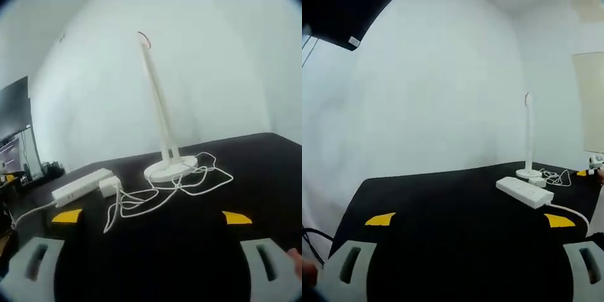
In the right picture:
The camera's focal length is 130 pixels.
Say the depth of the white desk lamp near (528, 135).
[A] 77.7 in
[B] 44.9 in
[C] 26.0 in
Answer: [C] 26.0 in
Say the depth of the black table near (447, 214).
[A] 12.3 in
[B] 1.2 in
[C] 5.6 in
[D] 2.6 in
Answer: [A] 12.3 in
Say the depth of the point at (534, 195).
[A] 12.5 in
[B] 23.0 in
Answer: [A] 12.5 in
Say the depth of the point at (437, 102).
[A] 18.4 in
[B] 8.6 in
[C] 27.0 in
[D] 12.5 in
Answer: [C] 27.0 in
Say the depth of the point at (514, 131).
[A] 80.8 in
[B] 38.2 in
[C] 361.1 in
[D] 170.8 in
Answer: [B] 38.2 in
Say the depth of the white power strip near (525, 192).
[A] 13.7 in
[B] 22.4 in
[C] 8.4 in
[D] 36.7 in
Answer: [A] 13.7 in
